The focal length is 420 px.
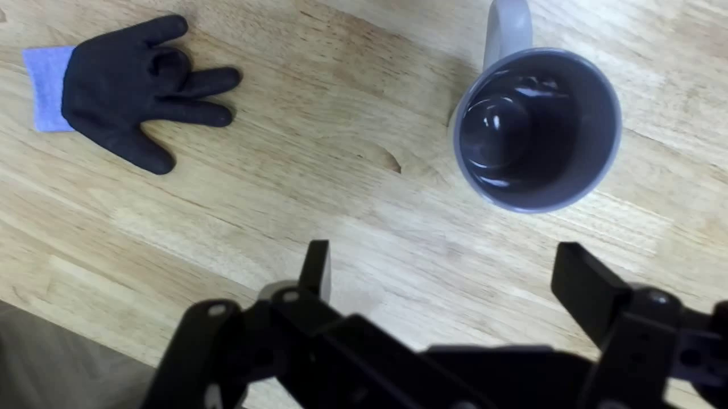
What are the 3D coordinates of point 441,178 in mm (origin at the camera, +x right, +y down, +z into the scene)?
(64, -24, 352)

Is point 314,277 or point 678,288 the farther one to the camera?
point 678,288

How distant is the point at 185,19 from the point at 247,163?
0.123 metres

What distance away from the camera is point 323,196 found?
36.6cm

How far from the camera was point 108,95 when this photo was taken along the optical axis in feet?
1.160

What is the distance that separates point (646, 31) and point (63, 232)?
1.751 feet

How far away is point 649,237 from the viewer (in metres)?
0.343

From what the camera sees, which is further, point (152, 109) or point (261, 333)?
point (152, 109)

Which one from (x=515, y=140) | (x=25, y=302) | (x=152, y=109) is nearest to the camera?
(x=515, y=140)

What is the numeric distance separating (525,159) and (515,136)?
0.021 metres

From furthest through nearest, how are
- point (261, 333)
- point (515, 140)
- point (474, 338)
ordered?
point (474, 338) → point (515, 140) → point (261, 333)

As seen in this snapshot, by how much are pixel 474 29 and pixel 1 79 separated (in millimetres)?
419

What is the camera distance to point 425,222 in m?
0.361

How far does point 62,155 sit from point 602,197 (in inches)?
18.77

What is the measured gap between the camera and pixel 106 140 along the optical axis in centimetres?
36.0

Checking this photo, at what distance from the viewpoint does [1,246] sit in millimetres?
413

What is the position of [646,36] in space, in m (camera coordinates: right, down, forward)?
(0.212, -0.129, 0.316)

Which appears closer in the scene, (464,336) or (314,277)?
(314,277)

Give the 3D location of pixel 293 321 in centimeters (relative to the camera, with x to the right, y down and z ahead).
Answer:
(-1.8, 2.9, 10.5)

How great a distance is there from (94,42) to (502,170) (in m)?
0.352

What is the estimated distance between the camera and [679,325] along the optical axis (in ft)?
0.348

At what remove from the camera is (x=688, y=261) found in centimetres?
34.3

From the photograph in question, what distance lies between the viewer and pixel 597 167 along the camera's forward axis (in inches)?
8.75
